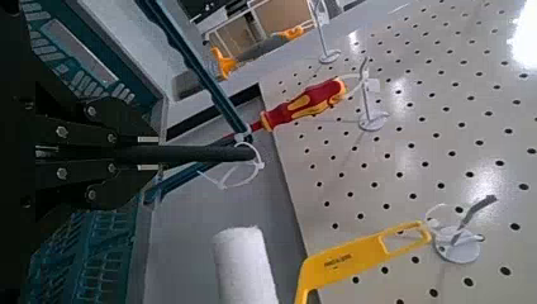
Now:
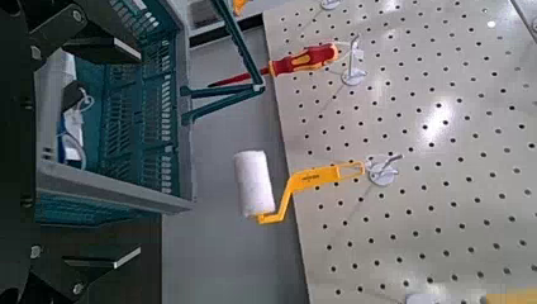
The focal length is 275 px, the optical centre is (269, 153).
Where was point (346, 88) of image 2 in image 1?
[367, 134]
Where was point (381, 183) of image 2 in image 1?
[461, 259]
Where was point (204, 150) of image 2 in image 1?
[199, 243]
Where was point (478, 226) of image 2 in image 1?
out of view
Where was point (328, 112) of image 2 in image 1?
[351, 167]
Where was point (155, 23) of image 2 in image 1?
[130, 95]
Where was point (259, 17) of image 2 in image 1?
[255, 86]
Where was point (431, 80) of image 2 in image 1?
[481, 103]
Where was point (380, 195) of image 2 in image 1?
[466, 282]
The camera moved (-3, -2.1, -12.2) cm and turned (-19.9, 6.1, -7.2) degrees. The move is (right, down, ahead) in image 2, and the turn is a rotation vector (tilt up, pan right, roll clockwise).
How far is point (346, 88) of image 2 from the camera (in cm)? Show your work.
In image 1: (367, 134)
Lens distortion: small
Without the rotation = (367, 134) rotated by (19.9, -6.1, 7.2) degrees = (349, 46)
Shift in y = 46 - 88 = -42 px
Pixels from centre = 46 - 153 = -107 px
Depth = (focal length * move down - pixels from centre * move ahead) / shift = (275 * (-2.1) - (-107) * (-12.2)) / (-42) = (-577.5 - 1305.4) / (-42) = -1882.9 / (-42) = 44.8 cm
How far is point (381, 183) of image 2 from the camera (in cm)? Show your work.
In image 1: (461, 259)
Lens distortion: small
Without the rotation = (461, 259) rotated by (19.9, -6.1, 7.2) degrees = (401, 174)
Shift in x = 401 - 381 = 20 px
Pixels from centre = 401 - 269 = 132 px
Depth = (focal length * move right - pixels from centre * move ahead) / shift = (275 * (-3) - 132 * (-12.2)) / 20 = (-825 - (-1610.4)) / 20 = 785.4 / 20 = 39.3 cm
